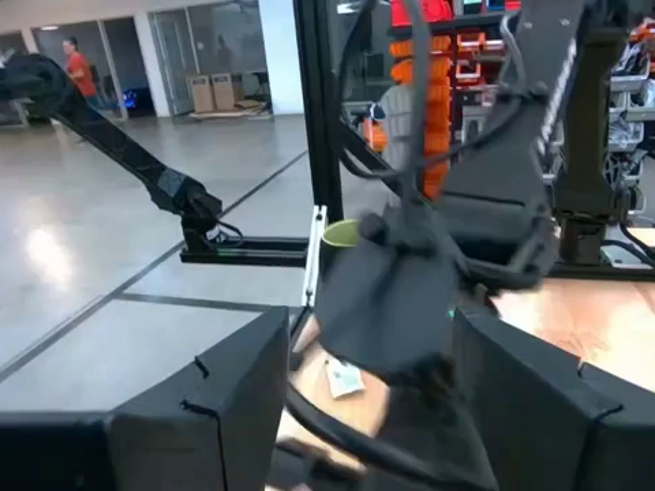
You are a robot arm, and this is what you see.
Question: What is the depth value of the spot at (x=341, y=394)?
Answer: around 45.2 cm

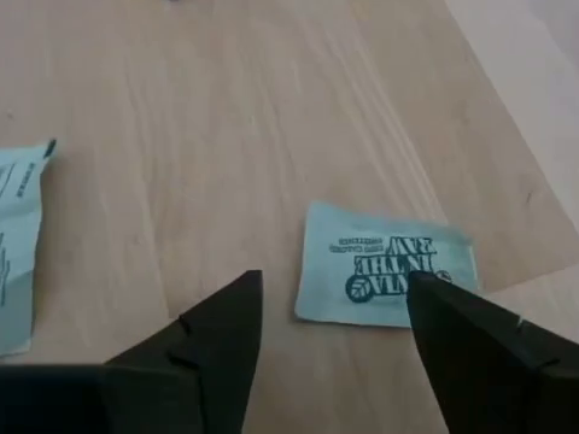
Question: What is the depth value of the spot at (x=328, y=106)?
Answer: around 14.2 cm

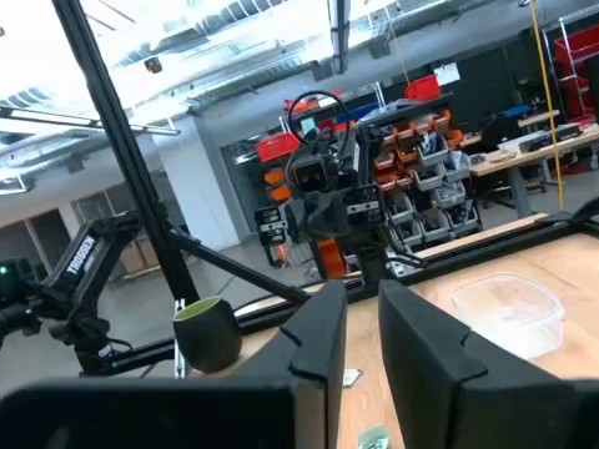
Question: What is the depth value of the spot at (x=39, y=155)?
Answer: around 538.2 cm

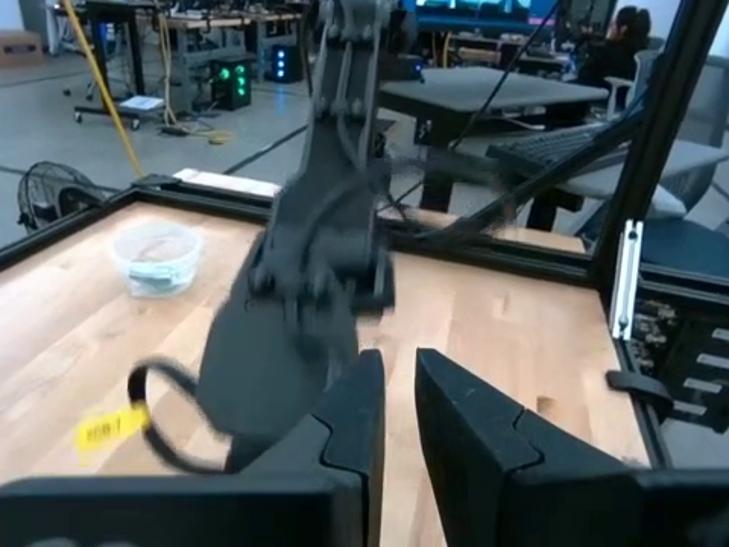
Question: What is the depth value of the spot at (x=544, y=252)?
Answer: around 71.8 cm

